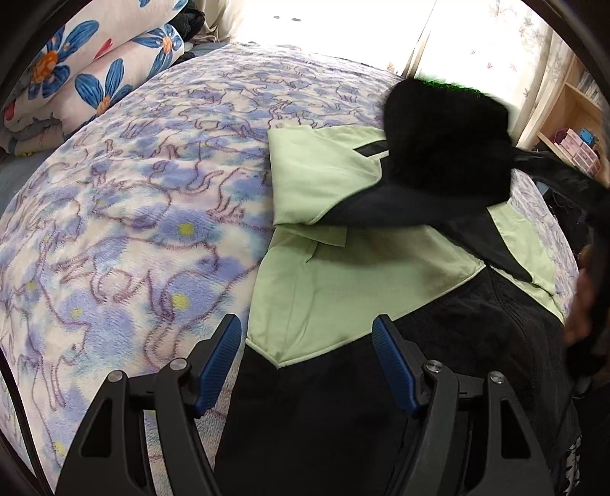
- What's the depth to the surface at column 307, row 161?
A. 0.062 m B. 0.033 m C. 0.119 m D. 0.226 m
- D
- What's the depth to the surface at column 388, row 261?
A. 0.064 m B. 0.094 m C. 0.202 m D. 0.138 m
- C
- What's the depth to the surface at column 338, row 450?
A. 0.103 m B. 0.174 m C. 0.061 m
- A
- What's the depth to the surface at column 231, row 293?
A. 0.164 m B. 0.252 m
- A
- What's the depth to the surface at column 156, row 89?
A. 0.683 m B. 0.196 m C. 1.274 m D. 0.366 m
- D
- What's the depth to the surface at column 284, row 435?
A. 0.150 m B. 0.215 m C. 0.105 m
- C
